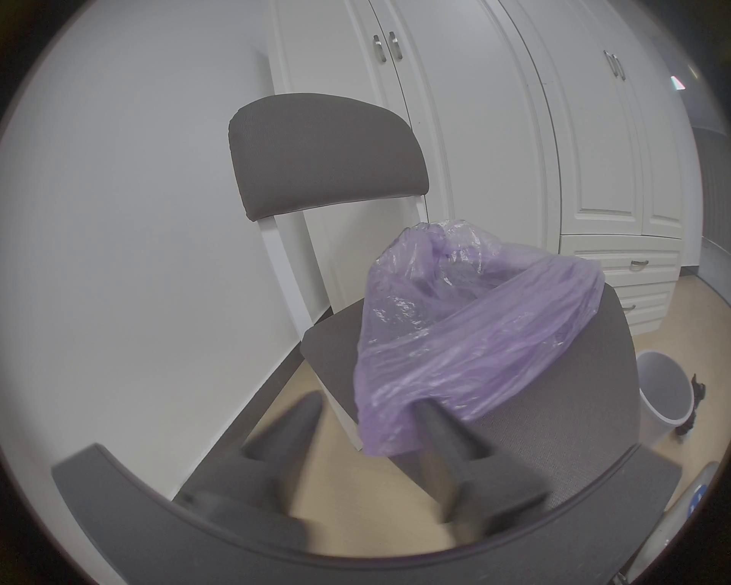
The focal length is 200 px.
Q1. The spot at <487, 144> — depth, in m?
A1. 0.382

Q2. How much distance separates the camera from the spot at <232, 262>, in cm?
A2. 58.4

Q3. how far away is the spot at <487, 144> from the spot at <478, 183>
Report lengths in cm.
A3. 10.8

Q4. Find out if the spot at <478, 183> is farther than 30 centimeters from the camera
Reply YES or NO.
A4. YES.

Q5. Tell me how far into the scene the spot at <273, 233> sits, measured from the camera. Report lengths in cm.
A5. 25.3

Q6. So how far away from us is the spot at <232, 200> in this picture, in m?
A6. 0.579

